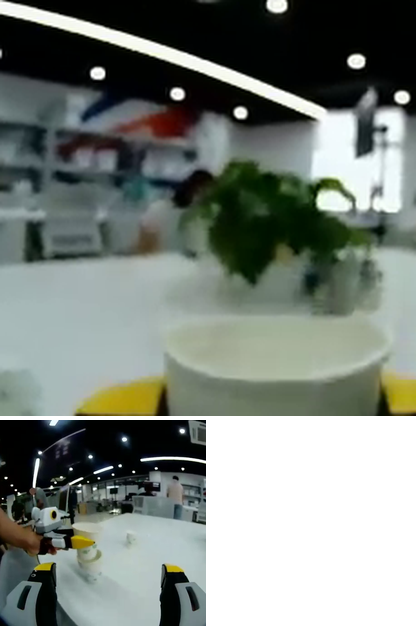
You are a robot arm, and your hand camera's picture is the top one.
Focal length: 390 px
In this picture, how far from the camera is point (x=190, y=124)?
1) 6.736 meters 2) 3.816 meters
1
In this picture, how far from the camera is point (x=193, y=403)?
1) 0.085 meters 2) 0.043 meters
1
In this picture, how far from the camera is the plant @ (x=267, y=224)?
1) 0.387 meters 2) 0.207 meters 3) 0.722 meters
3
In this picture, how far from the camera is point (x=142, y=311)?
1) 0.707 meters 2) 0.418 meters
1
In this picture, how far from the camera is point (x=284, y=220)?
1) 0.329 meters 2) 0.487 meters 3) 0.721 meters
3
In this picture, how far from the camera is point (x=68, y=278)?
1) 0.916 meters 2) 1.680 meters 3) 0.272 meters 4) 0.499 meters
1
